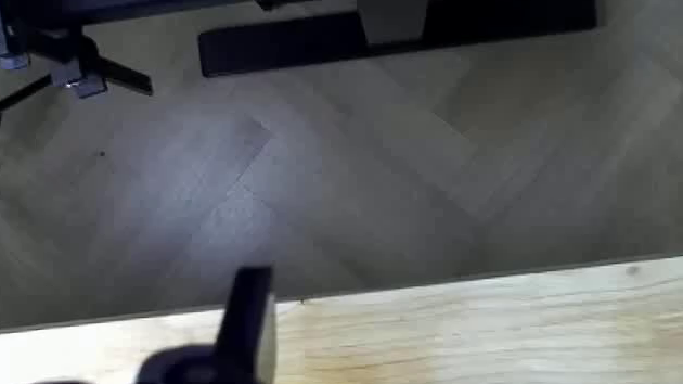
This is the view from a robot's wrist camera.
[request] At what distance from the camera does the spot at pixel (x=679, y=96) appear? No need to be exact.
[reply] Roughly 122 centimeters
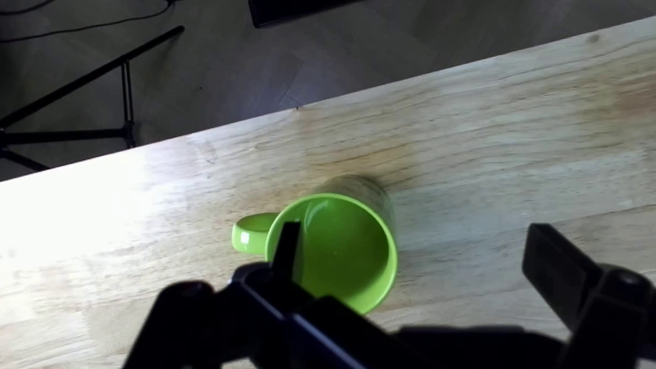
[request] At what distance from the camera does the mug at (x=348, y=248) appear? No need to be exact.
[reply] Roughly 35 centimeters
